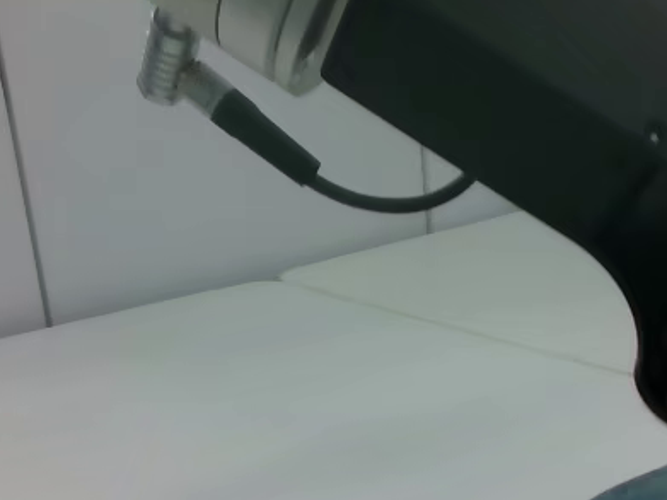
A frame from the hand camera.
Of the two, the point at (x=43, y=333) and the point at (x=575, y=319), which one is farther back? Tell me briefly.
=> The point at (x=43, y=333) is more distant.
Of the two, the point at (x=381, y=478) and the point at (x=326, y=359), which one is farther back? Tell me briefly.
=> The point at (x=326, y=359) is more distant.
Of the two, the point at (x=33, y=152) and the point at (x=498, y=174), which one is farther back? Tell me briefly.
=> The point at (x=33, y=152) is more distant.
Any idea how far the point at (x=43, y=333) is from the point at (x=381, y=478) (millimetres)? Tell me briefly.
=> It comes to 418 mm.
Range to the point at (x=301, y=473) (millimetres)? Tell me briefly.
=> It's roughly 498 mm from the lens.
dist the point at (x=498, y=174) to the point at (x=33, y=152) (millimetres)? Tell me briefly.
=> roughly 667 mm
